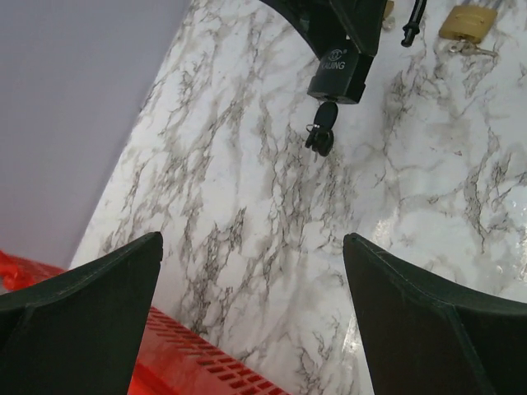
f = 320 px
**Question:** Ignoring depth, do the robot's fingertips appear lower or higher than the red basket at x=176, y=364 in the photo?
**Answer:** The robot's fingertips are higher in the photo.

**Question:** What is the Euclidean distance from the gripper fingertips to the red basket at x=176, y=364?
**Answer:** Distance is 21.9 centimetres.

